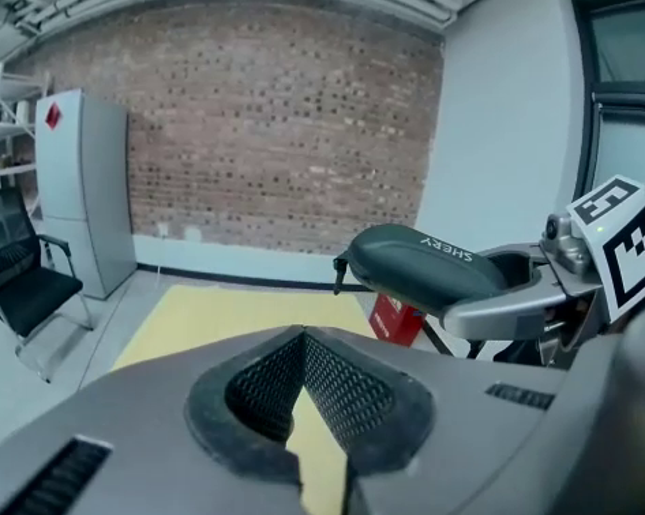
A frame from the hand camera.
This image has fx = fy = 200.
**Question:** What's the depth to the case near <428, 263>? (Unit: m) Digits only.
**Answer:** 0.168

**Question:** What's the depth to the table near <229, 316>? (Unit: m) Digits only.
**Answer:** 0.500

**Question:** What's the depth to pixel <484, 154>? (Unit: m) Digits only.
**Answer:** 1.053

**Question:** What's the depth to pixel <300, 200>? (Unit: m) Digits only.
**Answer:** 1.566

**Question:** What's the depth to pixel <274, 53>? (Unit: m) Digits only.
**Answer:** 1.009

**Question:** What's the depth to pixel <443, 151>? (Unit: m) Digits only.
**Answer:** 1.412

